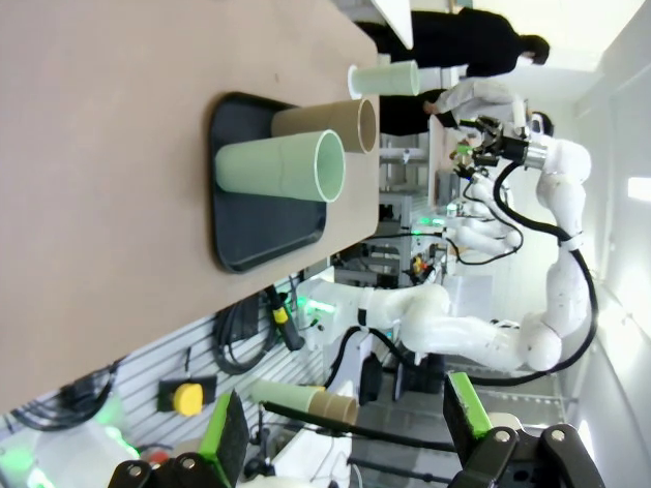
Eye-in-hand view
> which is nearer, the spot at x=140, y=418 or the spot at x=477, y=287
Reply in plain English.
The spot at x=140, y=418 is nearer the lens.
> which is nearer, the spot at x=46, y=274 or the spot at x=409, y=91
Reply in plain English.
The spot at x=46, y=274 is nearer the lens.
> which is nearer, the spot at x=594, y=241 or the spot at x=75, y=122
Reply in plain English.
The spot at x=75, y=122 is nearer the lens.
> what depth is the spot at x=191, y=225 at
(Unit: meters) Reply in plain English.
0.46 meters.
